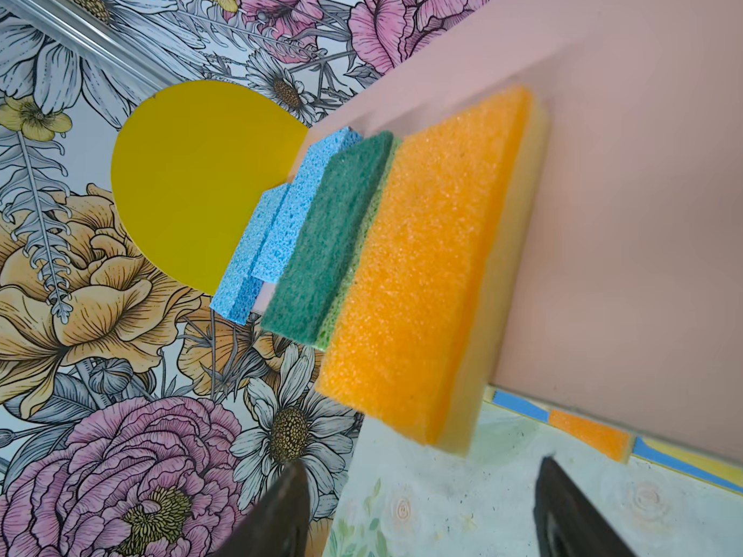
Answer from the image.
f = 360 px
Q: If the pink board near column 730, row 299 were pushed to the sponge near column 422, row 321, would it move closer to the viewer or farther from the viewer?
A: Farther
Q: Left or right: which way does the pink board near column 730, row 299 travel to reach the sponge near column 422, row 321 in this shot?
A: Left
